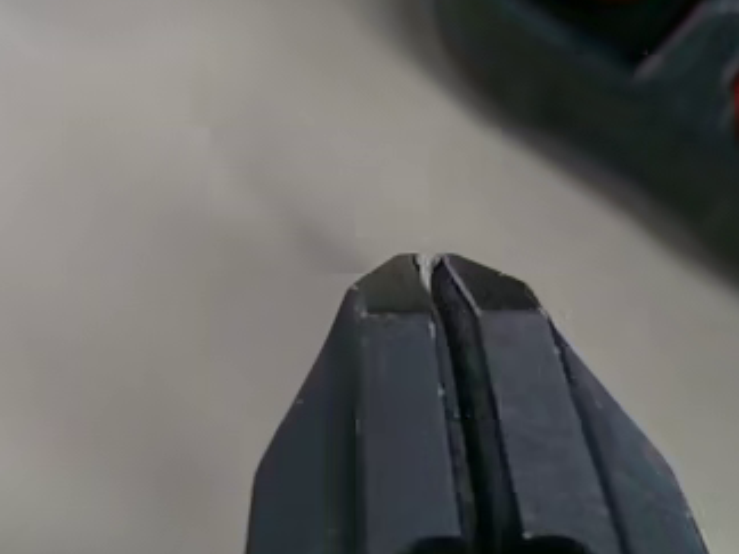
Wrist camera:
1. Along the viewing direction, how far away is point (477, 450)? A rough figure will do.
Roughly 7cm
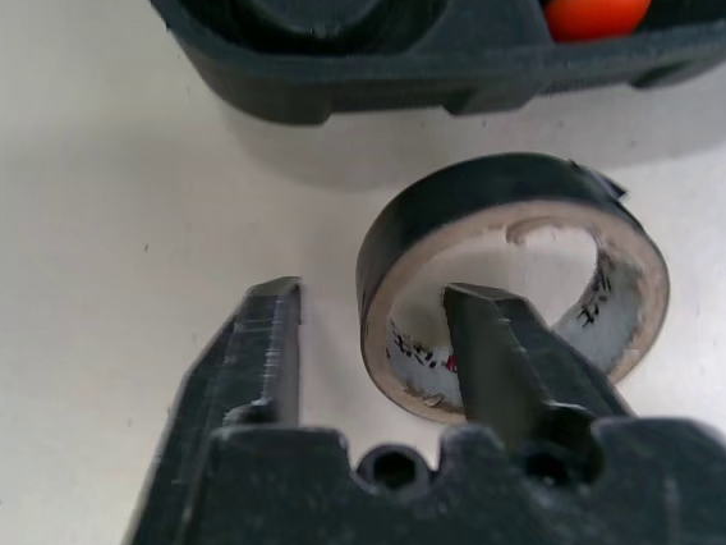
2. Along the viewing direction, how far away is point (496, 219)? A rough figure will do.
Roughly 9cm
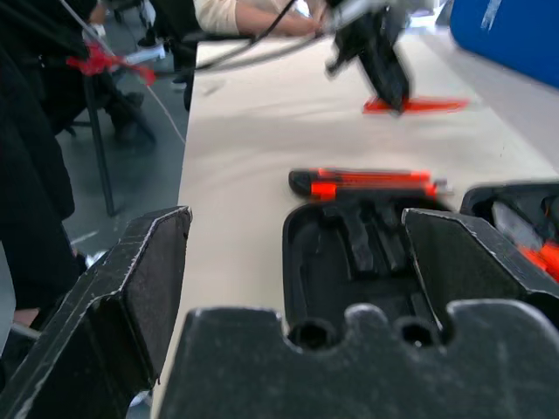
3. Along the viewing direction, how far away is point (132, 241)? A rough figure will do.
Roughly 7cm
